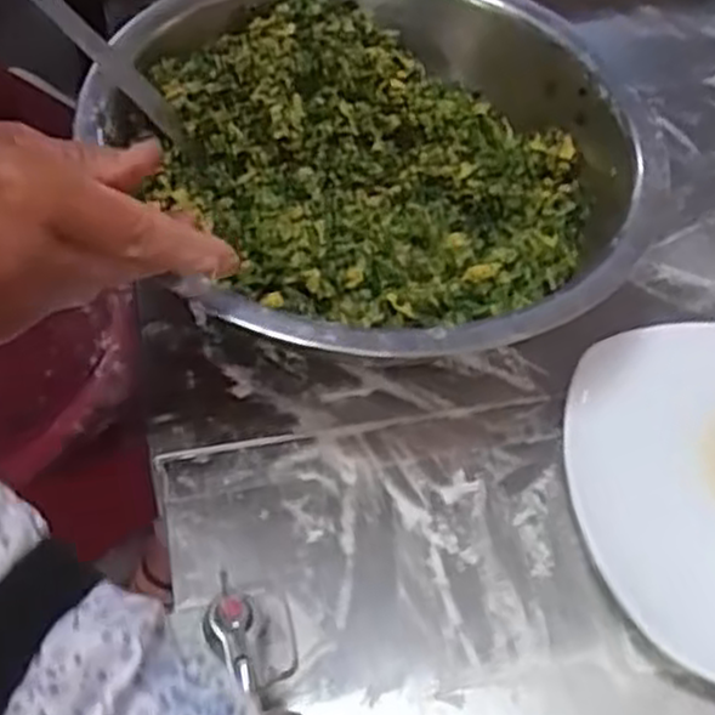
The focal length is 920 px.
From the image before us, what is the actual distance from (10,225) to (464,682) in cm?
24.5

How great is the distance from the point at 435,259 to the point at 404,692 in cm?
19.9

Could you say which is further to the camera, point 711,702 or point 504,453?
point 504,453

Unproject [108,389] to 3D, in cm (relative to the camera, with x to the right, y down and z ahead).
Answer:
(-15.2, 1.8, 56.1)

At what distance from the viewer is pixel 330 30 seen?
510mm

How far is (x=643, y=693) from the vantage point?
0.380 m

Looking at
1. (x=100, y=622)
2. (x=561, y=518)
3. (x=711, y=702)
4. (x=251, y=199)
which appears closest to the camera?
(x=100, y=622)

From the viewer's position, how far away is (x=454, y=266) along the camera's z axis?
44.9cm

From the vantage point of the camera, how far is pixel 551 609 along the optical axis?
0.397m

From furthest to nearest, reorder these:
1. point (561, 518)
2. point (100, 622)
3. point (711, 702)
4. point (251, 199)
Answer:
point (251, 199) > point (561, 518) > point (711, 702) > point (100, 622)

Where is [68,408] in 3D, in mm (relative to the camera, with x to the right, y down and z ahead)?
(-175, 30, 559)

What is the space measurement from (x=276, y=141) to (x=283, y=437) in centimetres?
15.7

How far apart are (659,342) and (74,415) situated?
1.117 feet

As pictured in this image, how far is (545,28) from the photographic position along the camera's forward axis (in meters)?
0.497

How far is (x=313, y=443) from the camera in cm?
43.3

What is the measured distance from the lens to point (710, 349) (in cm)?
44.9

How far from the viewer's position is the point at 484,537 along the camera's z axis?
1.351ft

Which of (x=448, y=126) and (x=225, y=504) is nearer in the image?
(x=225, y=504)

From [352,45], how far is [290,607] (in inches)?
12.14

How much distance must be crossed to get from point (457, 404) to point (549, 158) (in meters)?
0.148

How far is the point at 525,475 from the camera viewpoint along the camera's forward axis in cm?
42.9

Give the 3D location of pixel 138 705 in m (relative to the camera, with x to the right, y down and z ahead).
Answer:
(-0.056, 0.089, 0.245)
